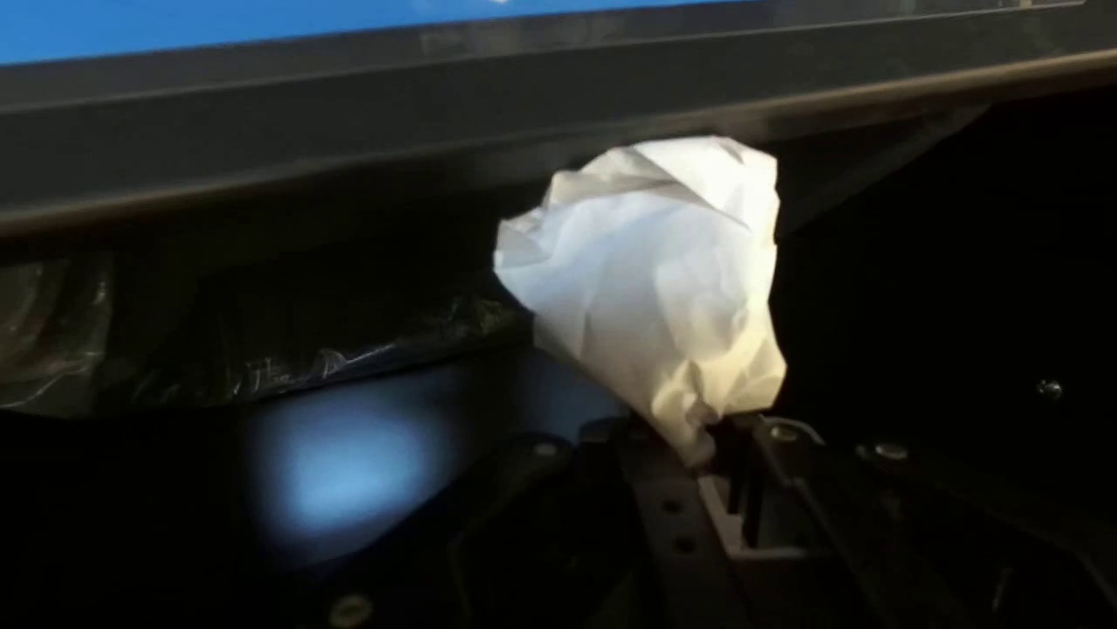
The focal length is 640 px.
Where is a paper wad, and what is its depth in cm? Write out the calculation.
Pixel: (650, 271)
Edge pixels: (633, 145), (643, 416)
Span in the image = sqrt((643 - 633)^2 + (416 - 145)^2) = 271 px
True span: about 5.5 cm
Distance from the camera = focal length * true span / span in the image = 640 * 5.5 / 271 = 13.0 cm
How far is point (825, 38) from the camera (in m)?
0.138
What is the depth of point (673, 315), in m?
0.127
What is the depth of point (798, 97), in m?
0.135
